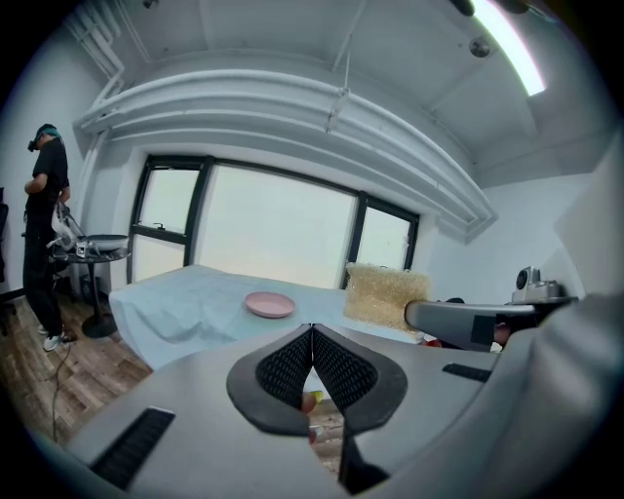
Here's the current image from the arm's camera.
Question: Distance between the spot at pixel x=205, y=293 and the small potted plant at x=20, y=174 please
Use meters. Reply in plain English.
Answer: I don't see the small potted plant anywhere in the frame.

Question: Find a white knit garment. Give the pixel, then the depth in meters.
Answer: No white knit garment in view, so I can't say.

